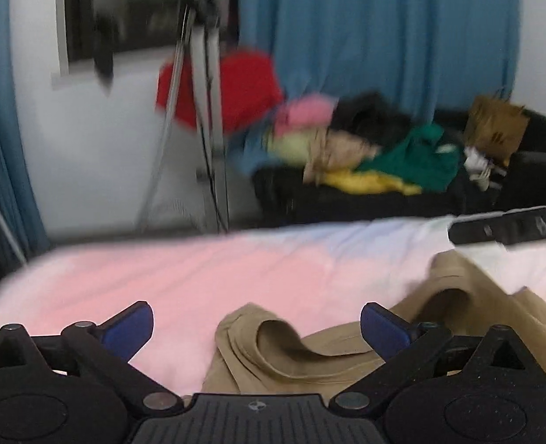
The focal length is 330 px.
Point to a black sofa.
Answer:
(540, 165)

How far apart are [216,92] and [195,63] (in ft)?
0.31

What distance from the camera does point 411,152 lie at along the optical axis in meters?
0.96

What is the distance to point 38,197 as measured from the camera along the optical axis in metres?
1.29

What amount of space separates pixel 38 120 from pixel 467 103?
6.683ft

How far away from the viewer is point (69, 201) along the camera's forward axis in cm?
133.1

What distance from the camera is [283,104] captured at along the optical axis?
1102 millimetres

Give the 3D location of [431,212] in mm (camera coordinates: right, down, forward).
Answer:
(497, -30, 946)

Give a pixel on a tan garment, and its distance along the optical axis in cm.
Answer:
(298,355), 19.8 cm

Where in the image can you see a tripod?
(202, 117)

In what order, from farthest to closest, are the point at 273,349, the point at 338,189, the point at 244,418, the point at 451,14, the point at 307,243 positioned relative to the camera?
the point at 451,14
the point at 338,189
the point at 307,243
the point at 273,349
the point at 244,418

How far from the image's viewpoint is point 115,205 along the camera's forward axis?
1.40 metres

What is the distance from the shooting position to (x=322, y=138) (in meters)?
1.03

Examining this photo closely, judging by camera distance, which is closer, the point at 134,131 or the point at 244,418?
the point at 244,418

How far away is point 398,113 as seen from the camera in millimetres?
1073

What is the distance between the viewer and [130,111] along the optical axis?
1222mm

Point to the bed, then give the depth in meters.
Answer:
(166, 271), 0.293 meters

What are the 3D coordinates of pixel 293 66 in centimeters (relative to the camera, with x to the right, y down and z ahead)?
(8.5, -59.9, 117.0)

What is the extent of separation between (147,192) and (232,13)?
871 mm

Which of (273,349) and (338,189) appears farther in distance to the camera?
(338,189)

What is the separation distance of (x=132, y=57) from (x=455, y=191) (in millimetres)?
1301
